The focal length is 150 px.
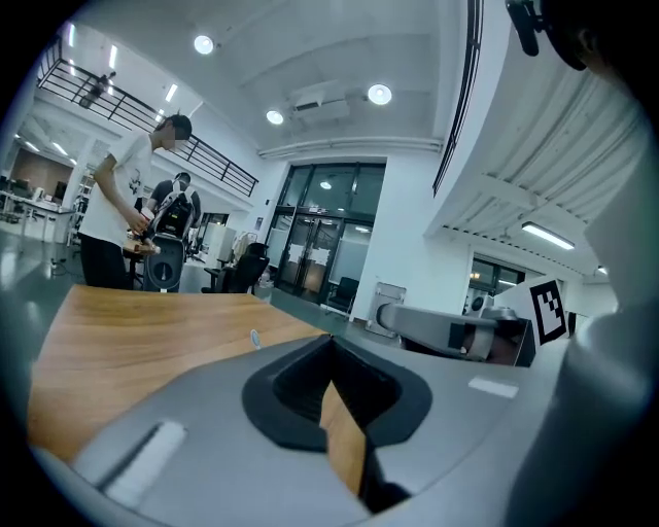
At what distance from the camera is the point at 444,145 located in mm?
2827

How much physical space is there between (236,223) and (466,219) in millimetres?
7075

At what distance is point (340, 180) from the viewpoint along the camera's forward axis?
15.073 feet

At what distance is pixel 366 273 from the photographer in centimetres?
356.7

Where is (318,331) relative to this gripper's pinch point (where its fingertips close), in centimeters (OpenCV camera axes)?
(-5.9, 31.5, 63.6)

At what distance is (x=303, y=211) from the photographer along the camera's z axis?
15.654 ft

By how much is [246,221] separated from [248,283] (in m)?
4.544

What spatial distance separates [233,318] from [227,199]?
5336 millimetres

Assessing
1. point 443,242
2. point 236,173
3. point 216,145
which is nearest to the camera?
point 443,242

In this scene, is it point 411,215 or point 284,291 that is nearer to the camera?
point 411,215

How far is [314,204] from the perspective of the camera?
4785mm

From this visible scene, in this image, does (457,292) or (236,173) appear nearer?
(457,292)

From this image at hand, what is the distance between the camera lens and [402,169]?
11.626 feet

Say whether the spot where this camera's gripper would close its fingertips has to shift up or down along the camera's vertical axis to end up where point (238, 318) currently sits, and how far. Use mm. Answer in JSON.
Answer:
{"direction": "down", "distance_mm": 212}

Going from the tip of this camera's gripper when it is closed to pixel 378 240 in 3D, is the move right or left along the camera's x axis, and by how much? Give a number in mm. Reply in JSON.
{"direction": "right", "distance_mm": 1178}

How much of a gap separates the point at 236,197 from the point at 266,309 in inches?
210.62

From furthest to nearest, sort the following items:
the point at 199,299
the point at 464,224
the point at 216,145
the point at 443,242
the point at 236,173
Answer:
the point at 236,173, the point at 216,145, the point at 443,242, the point at 464,224, the point at 199,299

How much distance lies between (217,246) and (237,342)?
599.9 cm

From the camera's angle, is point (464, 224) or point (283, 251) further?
point (283, 251)

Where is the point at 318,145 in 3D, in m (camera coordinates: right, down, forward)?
(-0.318, -3.674, 4.297)

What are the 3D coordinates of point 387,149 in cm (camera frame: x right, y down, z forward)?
(170.1, -318.7, 375.3)

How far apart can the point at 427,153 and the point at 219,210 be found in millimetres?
7698

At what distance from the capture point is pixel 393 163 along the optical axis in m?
3.652

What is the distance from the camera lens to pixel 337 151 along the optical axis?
4.326 meters

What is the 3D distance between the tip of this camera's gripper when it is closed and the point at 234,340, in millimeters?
531

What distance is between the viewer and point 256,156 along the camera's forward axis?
5068 mm

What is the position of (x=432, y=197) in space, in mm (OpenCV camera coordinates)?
(2519, -1523, 3177)
